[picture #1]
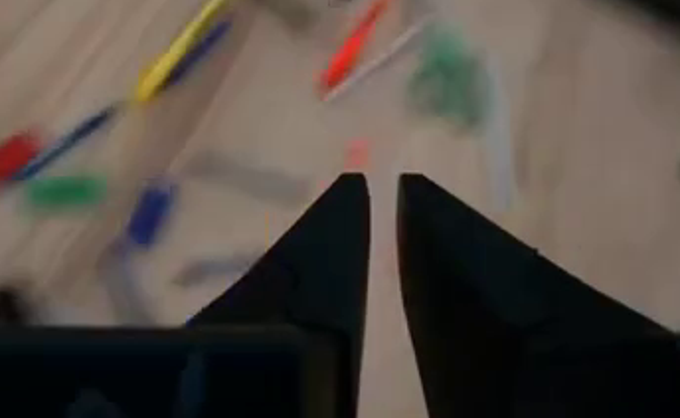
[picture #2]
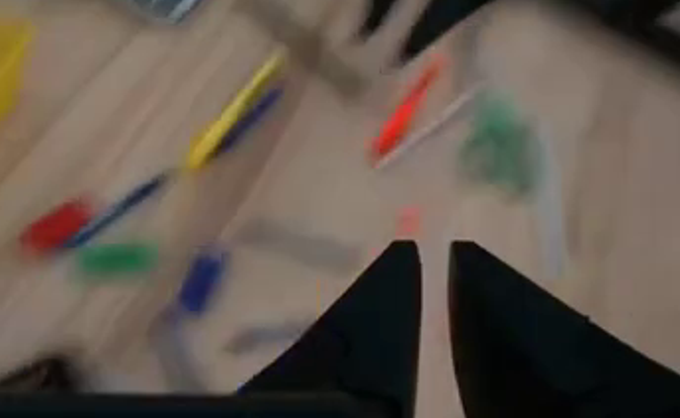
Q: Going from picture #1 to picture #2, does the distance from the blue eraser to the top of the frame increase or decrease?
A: Increase
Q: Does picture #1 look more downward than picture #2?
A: Yes
